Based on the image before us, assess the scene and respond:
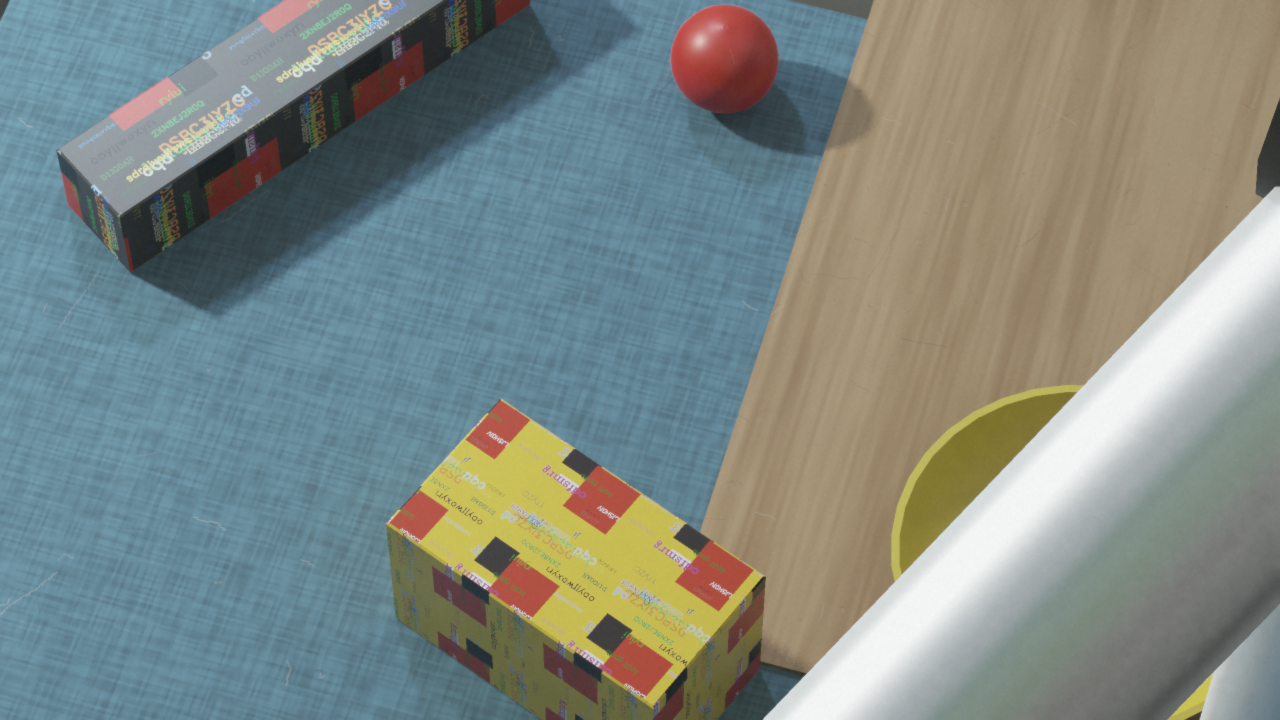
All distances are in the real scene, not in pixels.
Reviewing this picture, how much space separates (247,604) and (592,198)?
222 mm

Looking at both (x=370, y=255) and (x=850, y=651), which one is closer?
(x=850, y=651)

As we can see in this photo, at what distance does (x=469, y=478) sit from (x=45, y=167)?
26.4 centimetres

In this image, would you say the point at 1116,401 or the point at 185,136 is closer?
the point at 1116,401

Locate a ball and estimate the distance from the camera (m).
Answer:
(724, 59), 1.578 m

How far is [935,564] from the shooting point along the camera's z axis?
90.7cm

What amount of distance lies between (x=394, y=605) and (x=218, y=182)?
7.72 inches

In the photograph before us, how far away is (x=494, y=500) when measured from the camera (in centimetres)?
143.5

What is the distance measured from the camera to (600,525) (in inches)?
56.31

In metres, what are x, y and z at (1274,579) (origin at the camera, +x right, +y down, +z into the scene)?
(0.142, 0.049, 0.894)

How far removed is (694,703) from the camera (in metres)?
1.43

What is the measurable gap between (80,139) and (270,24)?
0.295ft

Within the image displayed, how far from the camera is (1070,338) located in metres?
1.55

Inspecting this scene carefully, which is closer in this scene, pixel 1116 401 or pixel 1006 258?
pixel 1116 401

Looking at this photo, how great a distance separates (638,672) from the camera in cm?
140.0

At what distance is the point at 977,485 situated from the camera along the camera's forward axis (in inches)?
59.37

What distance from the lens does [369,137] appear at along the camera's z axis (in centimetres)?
160.6

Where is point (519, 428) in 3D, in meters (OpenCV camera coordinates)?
(-0.044, 0.025, 1.451)
